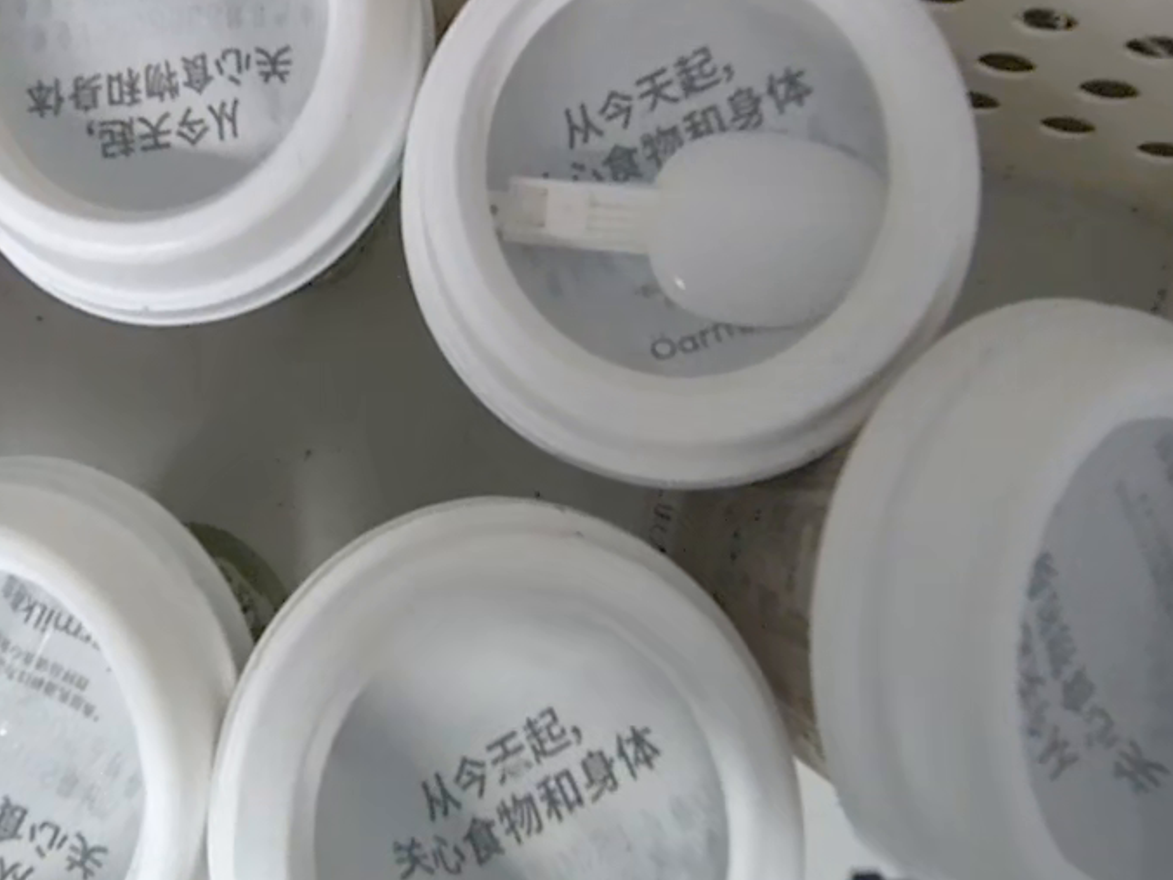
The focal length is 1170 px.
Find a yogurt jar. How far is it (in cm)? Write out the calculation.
Location: (511, 835)
Endpoints: (210, 844), (800, 844)
Size in the image = 800 − 210 = 590 px
True size ≈ 6.8 cm
Distance = focal length × true size ÷ size in the image = 1170 × 6.8 ÷ 590 = 13.5 cm
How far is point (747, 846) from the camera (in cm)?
13.3
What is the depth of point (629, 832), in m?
0.137
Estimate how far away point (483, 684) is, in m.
0.145
